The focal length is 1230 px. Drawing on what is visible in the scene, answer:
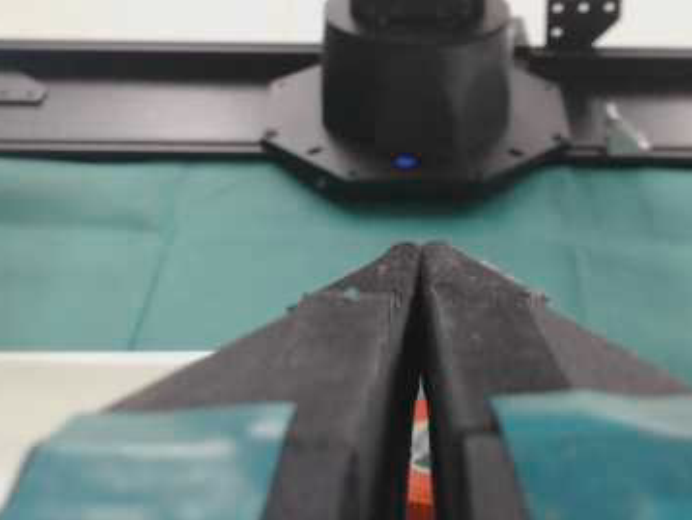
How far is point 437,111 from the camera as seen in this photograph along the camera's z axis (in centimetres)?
77.8

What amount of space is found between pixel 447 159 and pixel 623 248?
0.129m

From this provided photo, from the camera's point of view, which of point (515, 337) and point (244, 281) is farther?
point (244, 281)

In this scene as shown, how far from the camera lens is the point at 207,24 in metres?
2.787

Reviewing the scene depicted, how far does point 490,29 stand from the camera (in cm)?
78.0

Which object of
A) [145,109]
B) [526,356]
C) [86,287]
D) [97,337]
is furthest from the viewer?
[145,109]

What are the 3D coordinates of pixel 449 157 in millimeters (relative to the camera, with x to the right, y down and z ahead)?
(67, -66, 791)

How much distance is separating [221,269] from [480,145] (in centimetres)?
19.8

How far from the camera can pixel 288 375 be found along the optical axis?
0.265 ft

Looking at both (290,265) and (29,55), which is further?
(29,55)

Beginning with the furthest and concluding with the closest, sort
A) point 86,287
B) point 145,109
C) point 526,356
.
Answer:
1. point 145,109
2. point 86,287
3. point 526,356

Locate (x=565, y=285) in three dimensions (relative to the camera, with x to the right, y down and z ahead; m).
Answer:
(0.126, 0.014, 0.702)

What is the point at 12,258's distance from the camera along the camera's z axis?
0.730m

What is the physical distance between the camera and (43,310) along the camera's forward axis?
136 mm

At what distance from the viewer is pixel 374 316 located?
9.3cm

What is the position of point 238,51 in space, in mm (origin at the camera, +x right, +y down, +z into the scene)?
(-83, -163, 960)

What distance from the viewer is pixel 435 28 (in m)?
0.784

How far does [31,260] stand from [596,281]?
32.9cm

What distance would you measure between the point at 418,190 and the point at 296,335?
2.258 feet

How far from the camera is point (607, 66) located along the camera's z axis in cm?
95.6

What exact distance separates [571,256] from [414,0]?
189 mm

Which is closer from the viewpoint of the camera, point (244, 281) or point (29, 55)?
point (244, 281)

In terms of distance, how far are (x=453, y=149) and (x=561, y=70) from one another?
212 millimetres
